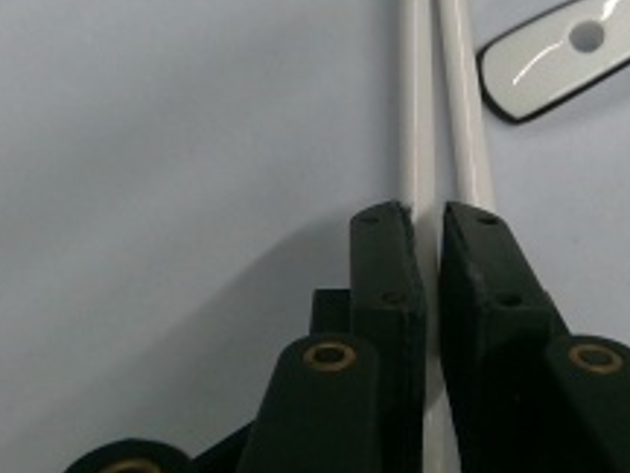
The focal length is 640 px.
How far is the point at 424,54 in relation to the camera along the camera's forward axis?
127 millimetres

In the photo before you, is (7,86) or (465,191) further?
(7,86)

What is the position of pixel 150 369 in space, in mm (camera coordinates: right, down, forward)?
(-29, 24, 117)

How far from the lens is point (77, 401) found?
4.57 inches

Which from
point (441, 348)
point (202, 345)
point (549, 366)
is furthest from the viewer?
point (202, 345)

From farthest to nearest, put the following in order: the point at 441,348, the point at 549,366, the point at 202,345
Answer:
the point at 202,345, the point at 441,348, the point at 549,366

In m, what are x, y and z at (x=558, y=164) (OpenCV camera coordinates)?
(0.049, -0.014, 0.123)

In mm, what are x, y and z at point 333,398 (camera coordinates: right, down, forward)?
(2, 16, 64)

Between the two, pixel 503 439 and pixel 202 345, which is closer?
pixel 503 439

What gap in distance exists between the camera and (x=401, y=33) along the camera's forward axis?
0.420 ft

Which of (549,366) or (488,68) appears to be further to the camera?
(488,68)

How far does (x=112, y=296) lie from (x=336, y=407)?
0.07 metres

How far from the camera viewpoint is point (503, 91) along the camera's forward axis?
12.5cm

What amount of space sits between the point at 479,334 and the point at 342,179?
0.05 m

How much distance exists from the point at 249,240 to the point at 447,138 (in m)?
0.04

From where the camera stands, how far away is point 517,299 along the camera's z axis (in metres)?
0.08

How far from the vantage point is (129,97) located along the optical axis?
4.98 inches

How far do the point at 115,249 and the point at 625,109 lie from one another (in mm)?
105

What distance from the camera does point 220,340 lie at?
0.12 m

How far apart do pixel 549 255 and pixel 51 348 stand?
3.68 inches

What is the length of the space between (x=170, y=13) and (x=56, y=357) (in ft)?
0.23

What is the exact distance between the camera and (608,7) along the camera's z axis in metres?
0.13

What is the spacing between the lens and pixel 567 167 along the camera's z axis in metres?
0.12
